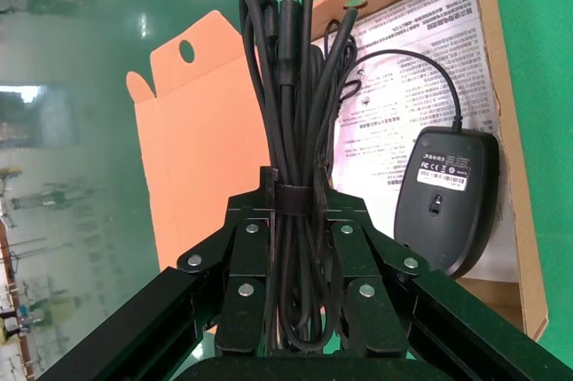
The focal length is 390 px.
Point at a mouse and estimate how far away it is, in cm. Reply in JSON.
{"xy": [445, 196], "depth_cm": 26.0}
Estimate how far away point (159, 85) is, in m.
0.460
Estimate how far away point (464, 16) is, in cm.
25.3
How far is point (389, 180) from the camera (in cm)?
31.2
